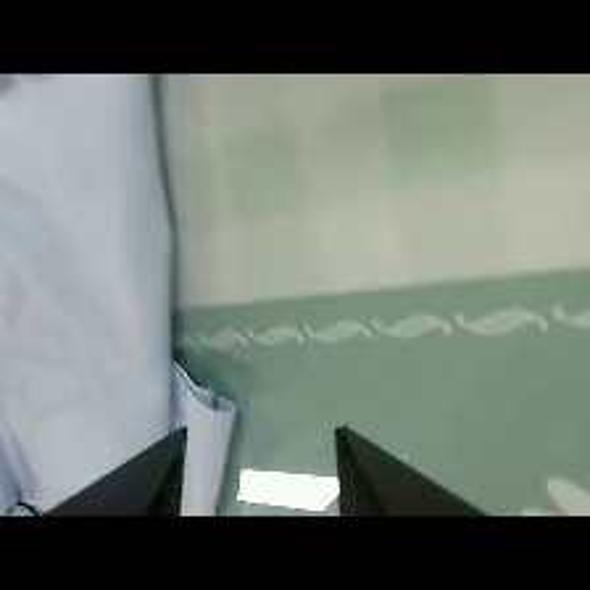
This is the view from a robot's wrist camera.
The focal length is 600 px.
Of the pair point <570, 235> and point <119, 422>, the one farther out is point <119, 422>.
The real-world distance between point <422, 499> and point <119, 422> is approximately 28.1cm.
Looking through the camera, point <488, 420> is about 25.9cm away.
